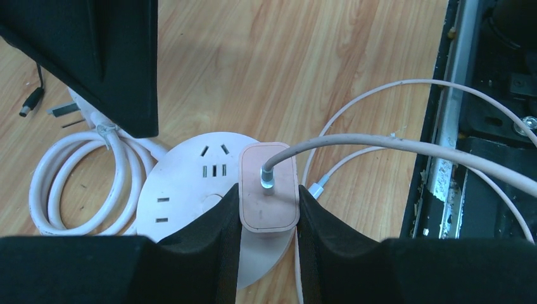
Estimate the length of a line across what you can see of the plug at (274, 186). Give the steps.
Actual size ≈ 2.7 cm
Opposite edges: (238, 188), (297, 186)
Apparent size = √((297 - 238)² + (188 - 186)²) = 59 px
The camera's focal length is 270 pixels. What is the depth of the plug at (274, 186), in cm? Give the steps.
Distance = focal length · actual size / apparent size = 270 · 2.7 / 59 = 12.4 cm
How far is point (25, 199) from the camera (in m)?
0.226
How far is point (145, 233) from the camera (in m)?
0.164
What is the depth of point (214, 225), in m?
0.089
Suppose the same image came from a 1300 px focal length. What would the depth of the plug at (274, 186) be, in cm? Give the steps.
Distance = focal length · actual size / apparent size = 1300 · 2.7 / 59 = 59.5 cm
